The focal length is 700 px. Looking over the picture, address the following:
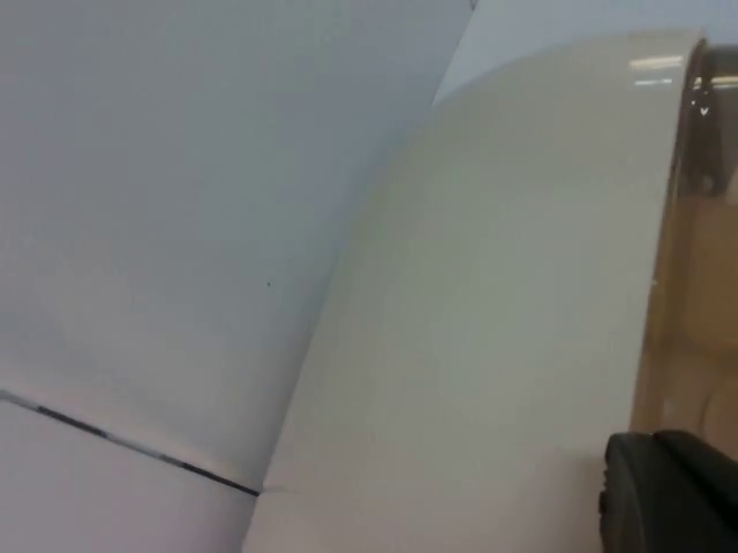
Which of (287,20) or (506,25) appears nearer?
(287,20)

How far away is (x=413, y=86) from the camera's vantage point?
1.762 feet

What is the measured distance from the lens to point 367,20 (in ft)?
1.51

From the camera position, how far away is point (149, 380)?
0.36 meters

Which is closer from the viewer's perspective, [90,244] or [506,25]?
[90,244]

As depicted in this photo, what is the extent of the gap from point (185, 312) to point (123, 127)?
103 millimetres

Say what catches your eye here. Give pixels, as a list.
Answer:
- box (484, 347)

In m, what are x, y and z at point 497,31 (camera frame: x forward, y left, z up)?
(0.543, -0.095, 0.197)

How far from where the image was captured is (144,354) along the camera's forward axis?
35.3 centimetres

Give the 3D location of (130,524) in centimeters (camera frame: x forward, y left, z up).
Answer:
(36.8, 12.5, -12.2)

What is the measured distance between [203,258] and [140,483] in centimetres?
12.0

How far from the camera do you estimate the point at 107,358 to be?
1.095ft

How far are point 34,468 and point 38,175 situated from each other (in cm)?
12.6

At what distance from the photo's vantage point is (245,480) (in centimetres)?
44.1

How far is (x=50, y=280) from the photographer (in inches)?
11.70

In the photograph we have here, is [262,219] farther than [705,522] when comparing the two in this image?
Yes

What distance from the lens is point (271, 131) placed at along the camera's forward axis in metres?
0.40

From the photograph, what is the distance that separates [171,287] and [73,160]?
8.7cm
